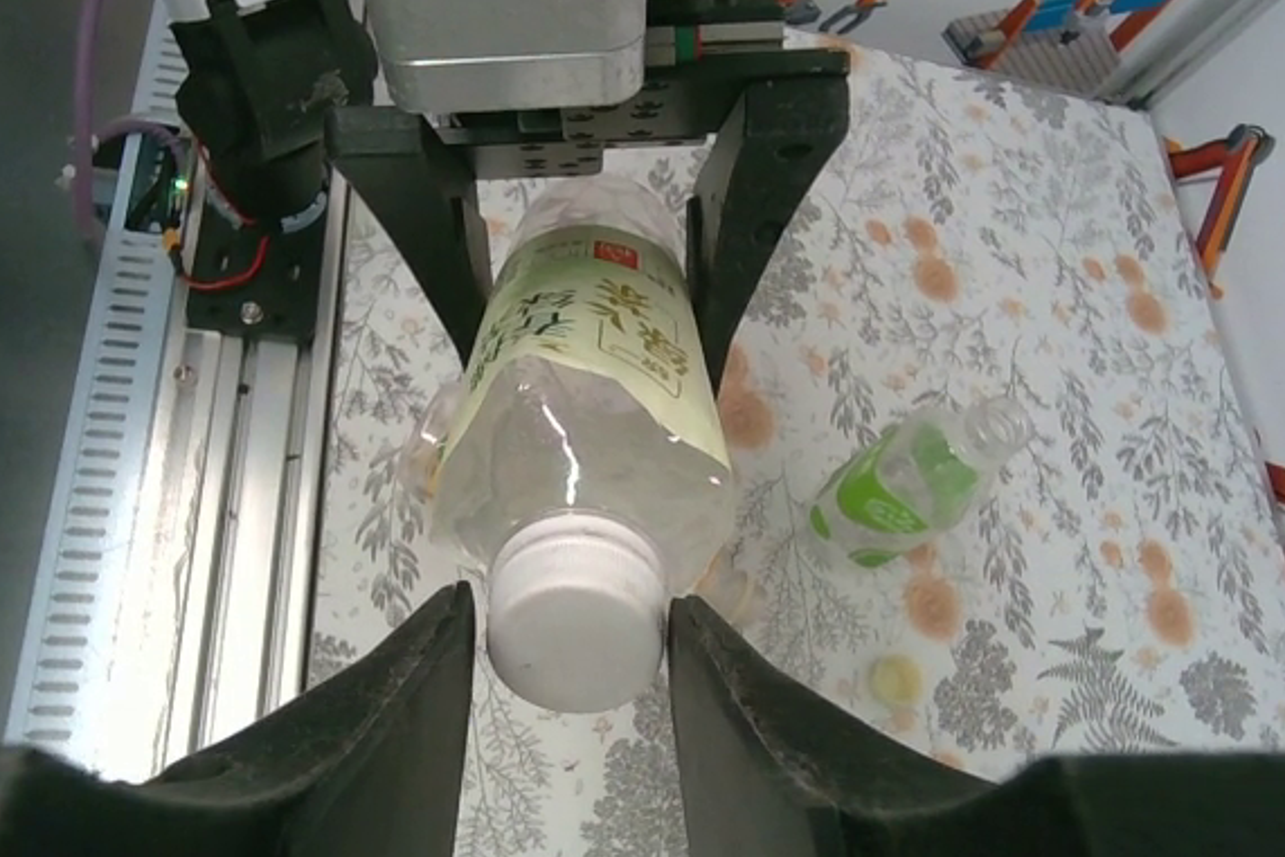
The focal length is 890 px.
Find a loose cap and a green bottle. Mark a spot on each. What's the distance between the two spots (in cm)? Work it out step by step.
Loose cap: at (896, 680), depth ≈ 54.1 cm
Green bottle: at (896, 484), depth ≈ 46.7 cm
Difference across the image ≈ 12.2 cm
Depth difference = 54.1 − 46.7 = 7.4 cm
Total distance = √(difference across the image² + depth difference²) = √(12.2² + 7.4²) = 14.3 cm
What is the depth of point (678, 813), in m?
0.477
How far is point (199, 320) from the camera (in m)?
0.494
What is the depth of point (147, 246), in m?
0.511
